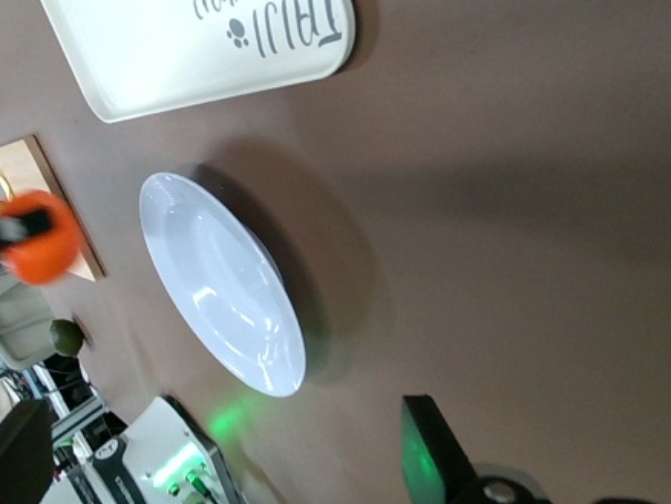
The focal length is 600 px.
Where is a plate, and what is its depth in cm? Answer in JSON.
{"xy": [218, 271], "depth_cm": 56.5}
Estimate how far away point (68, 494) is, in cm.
83.7
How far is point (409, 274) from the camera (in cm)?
36.1
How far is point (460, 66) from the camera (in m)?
0.268
